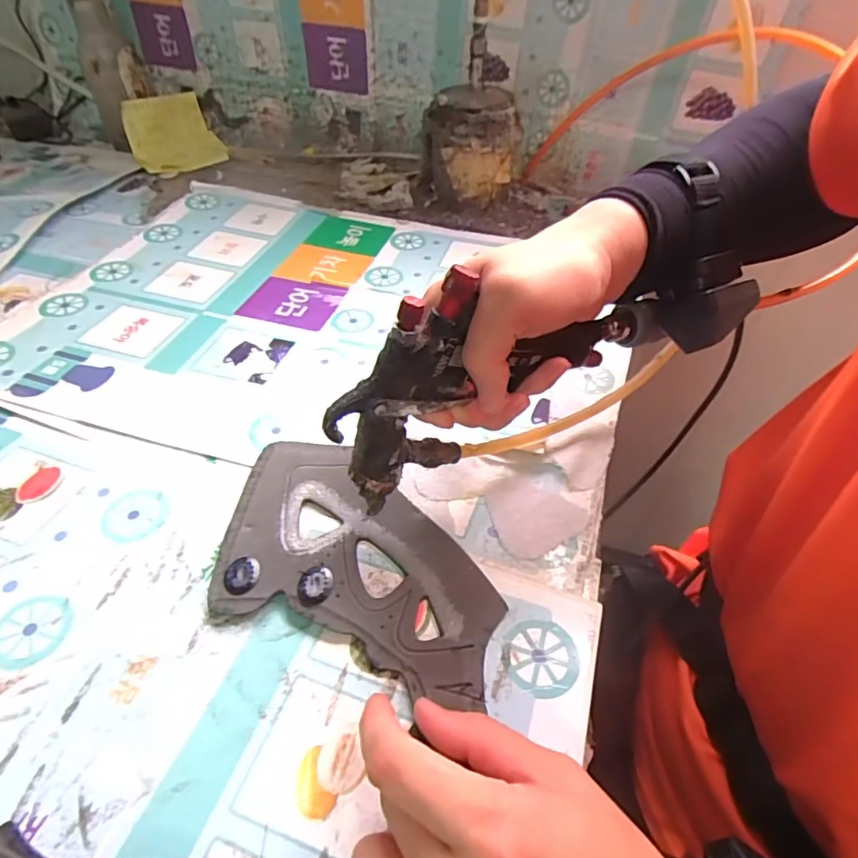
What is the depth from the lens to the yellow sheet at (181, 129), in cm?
75.3
